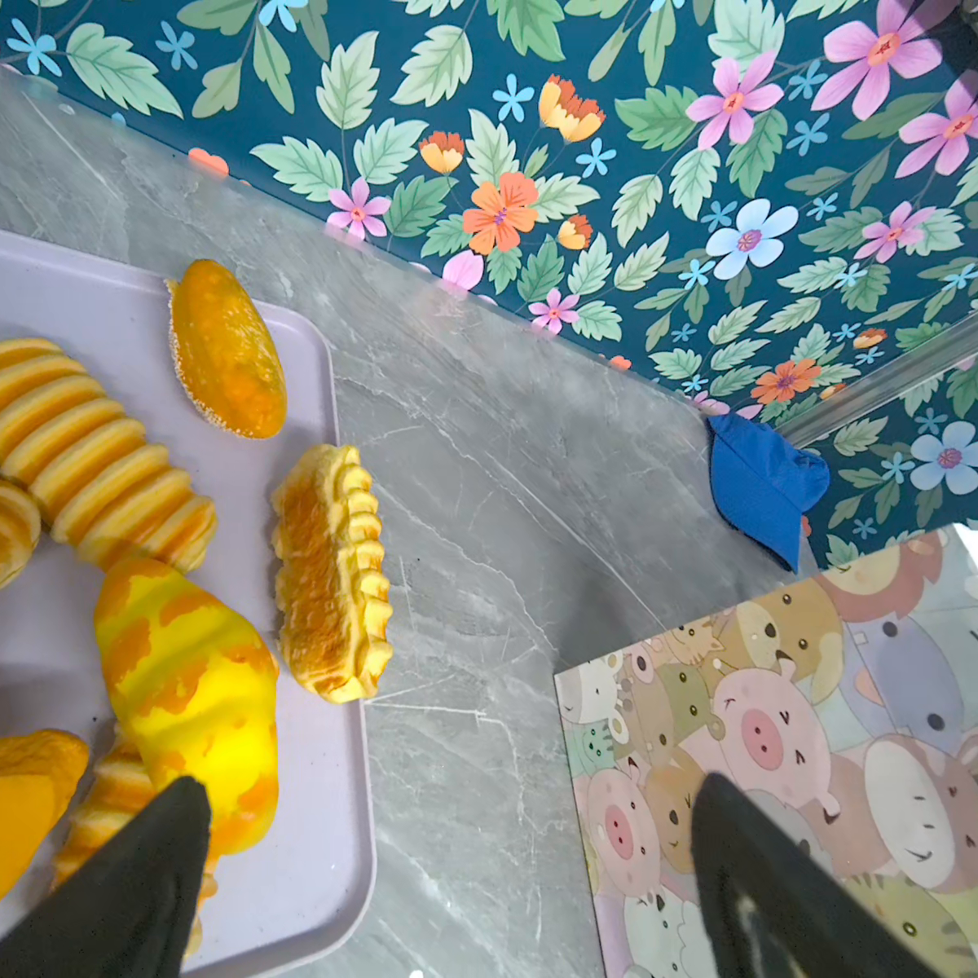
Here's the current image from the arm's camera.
With only the camera's flash as light, would the oval bun near 227,352 receive more flash light than the yellow striped bun near 187,678? Return JSON. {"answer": "no"}
If a flash went off at the camera, which object would its light reach first, the oval bun near 227,352 or the yellow striped bun near 187,678? Return JSON. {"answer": "the yellow striped bun"}
